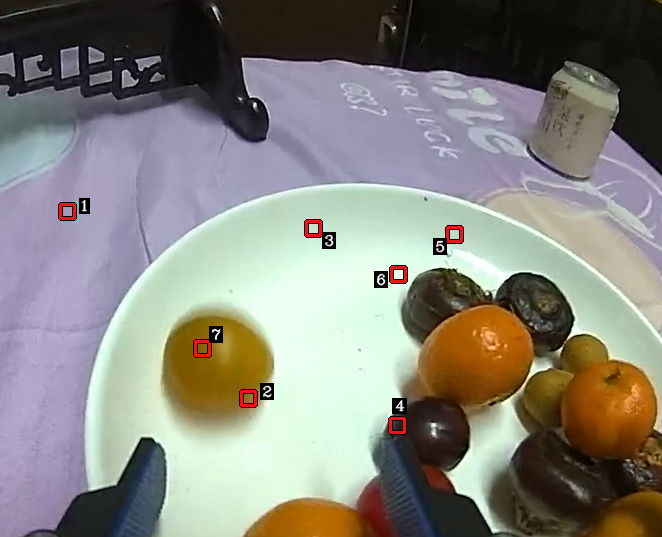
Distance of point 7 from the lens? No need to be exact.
roughly 15 cm
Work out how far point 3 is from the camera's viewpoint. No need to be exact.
roughly 24 cm
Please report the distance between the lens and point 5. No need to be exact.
roughly 26 cm
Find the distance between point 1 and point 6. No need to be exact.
roughly 18 cm
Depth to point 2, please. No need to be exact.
roughly 16 cm
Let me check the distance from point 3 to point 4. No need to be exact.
roughly 11 cm
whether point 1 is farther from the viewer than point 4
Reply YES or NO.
YES
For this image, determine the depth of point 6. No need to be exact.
roughly 25 cm
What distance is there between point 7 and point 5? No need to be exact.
roughly 16 cm
